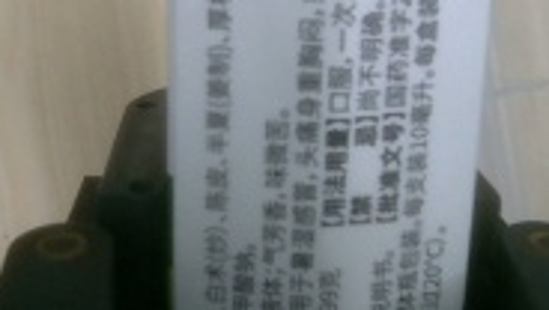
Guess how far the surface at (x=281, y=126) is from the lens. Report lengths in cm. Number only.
6.3

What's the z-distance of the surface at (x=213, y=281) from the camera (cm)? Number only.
6.8

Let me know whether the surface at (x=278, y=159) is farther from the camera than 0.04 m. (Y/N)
Y

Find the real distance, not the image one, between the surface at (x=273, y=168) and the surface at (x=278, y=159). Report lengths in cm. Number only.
0.1

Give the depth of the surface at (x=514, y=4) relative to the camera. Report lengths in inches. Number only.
10.9

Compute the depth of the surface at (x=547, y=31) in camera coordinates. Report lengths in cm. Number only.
28.1

